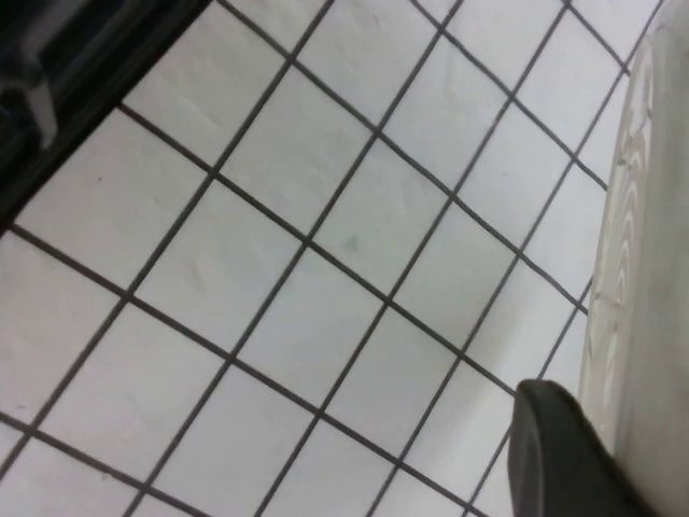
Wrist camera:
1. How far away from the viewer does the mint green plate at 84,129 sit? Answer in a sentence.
I can't find the mint green plate in this picture.
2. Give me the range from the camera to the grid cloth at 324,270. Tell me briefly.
Approximately 24.7 centimetres.
